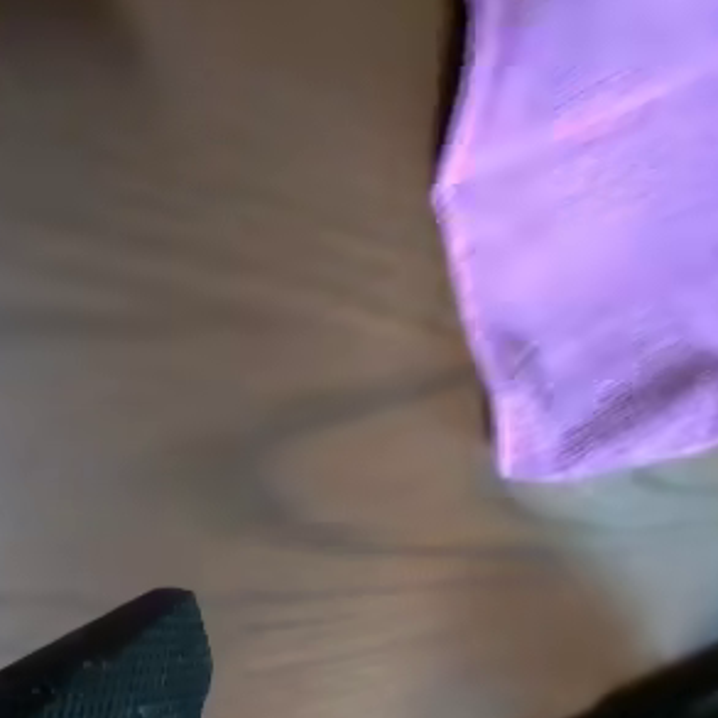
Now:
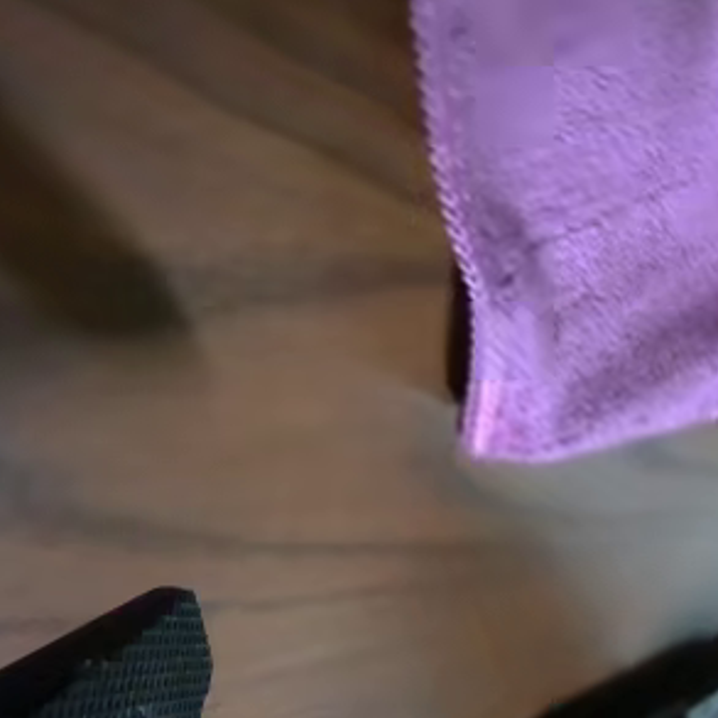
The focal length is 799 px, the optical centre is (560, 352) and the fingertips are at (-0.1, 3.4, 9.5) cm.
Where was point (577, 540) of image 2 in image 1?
[604, 547]
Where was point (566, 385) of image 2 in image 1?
[560, 433]
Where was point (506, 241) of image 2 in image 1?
[513, 351]
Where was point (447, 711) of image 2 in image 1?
[518, 688]
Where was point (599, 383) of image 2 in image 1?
[584, 431]
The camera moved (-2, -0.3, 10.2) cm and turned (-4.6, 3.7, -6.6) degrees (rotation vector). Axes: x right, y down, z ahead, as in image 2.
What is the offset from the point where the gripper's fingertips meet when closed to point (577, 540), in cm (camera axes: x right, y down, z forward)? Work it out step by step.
In image 1: (604, 547)
Lens distortion: small
Without the rotation = (604, 547) rotated by (4.6, -3.7, 6.6) degrees = (533, 481)
Disparity in y = 481 − 540 = -59 px
Pixels from centre = 481 − 352 = 129 px
Depth = (focal length × move down − pixels from centre × move ahead) ÷ disparity = (799 × (-0.3) − 129 × 10.2) ÷ (-59) = (-239.7 − 1315.8) ÷ (-59) = -1555.5 ÷ (-59) = 26.4 cm
Right of the camera = (x − centre x) × depth ÷ focal length = (577 − 560) × 26.4 ÷ 799 = 0.6 cm
Down from the camera = (y − centre y) × depth ÷ focal length = (540 − 352) × 26.4 ÷ 799 = 6.2 cm
From the fingertips = (right, down, depth) − fingertips = (0.6, 6.2, 26.4) − (-0.1, 3.4, 9.5) = (0.7, 2.8, 16.9) cm
Between the fingers? no
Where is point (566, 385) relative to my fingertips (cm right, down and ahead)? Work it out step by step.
In image 1: (560, 433)
Lens distortion: small
Without the rotation = (560, 433) rotated by (4.6, -3.7, 6.6) degrees = (503, 365)
Disparity in x = 503 − 566 = -63 px
Pixels from centre = 503 − 560 = -57 px
Depth = (focal length × move right − pixels from centre × move ahead) ÷ disparity = (799 × (-2) − (-57) × 10.2) ÷ (-63) = (-1598 − (-581.4)) ÷ (-63) = -1016.6 ÷ (-63) = 16.1 cm
Right of the camera = (x − centre x) × depth ÷ focal length = (566 − 560) × 16.1 ÷ 799 = 0.1 cm
Down from the camera = (y − centre y) × depth ÷ focal length = (385 − 352) × 16.1 ÷ 799 = 0.7 cm
From the fingertips = (right, down, depth) − fingertips = (0.1, 0.7, 16.1) − (-0.1, 3.4, 9.5) = (0.2, -2.7, 6.6) cm
Between the fingers? no
